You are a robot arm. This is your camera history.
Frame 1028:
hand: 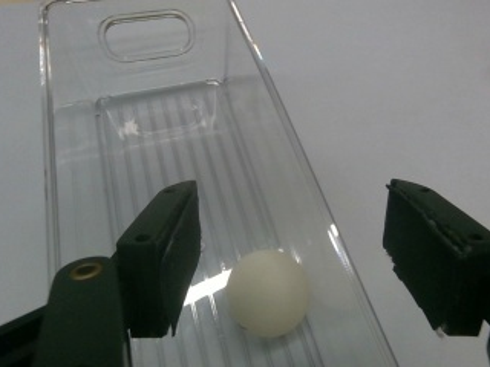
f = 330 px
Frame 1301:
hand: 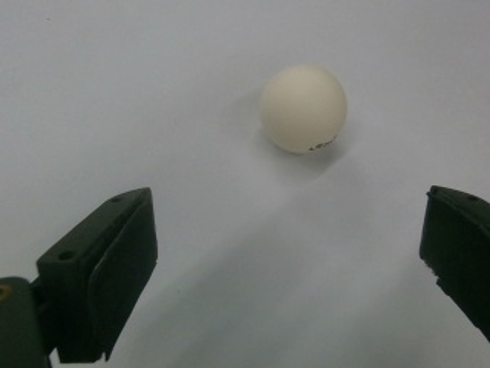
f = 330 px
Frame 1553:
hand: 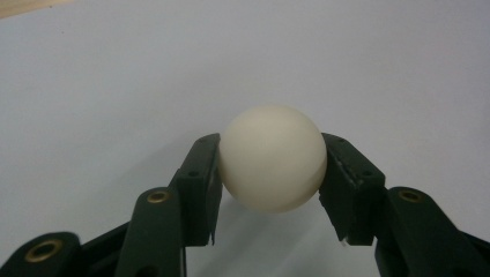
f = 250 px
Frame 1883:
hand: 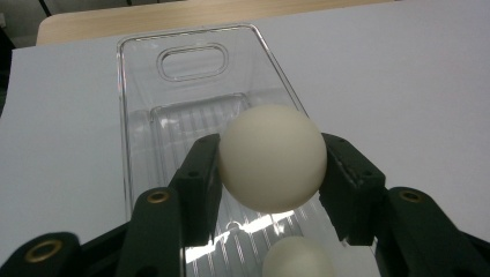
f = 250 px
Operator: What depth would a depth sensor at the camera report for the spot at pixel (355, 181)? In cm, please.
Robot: 6.3 centimeters
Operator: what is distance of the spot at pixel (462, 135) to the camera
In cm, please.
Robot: 24.0 centimeters
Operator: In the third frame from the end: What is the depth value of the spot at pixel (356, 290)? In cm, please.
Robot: 13.3 centimeters
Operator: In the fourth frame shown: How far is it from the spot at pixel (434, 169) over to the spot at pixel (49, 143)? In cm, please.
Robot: 32.9 centimeters
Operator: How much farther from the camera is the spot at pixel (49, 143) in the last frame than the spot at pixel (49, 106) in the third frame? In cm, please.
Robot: 5.4 centimeters
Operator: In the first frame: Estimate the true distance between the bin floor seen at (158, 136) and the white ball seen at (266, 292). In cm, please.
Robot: 13.4 centimeters
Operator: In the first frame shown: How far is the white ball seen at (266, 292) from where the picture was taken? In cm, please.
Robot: 14.5 centimeters
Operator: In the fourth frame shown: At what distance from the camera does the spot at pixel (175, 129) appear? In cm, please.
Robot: 22.0 centimeters
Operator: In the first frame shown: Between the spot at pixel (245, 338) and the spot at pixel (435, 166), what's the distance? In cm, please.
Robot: 17.5 centimeters
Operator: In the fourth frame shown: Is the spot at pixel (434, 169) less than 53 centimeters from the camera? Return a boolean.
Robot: true
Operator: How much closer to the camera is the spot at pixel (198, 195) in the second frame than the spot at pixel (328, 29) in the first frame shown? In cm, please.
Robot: 13.8 centimeters
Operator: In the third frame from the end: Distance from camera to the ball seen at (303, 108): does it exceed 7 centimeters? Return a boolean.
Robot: true
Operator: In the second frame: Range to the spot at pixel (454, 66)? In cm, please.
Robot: 20.5 centimeters
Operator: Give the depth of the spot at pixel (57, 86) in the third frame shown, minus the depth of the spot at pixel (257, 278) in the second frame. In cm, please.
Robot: 2.7 centimeters
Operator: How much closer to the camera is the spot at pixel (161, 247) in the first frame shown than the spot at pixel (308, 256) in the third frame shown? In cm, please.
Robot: 5.2 centimeters
